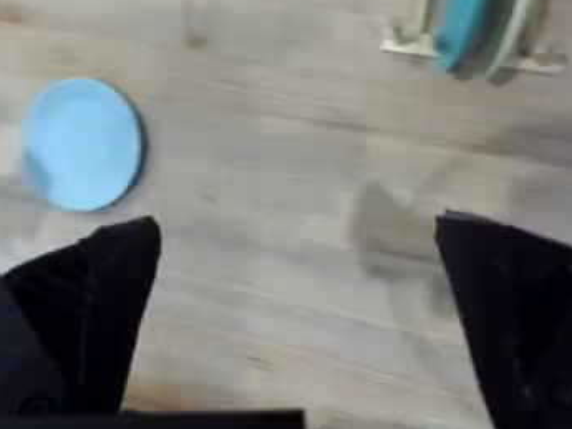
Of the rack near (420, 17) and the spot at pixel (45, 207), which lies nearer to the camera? rack near (420, 17)
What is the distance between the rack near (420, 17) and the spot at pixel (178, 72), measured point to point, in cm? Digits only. 20.0
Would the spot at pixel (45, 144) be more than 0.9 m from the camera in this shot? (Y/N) N
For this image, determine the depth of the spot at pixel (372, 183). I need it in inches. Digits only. 18.5
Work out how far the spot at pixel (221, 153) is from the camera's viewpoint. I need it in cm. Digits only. 49.8
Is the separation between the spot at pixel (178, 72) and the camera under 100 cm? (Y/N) Y
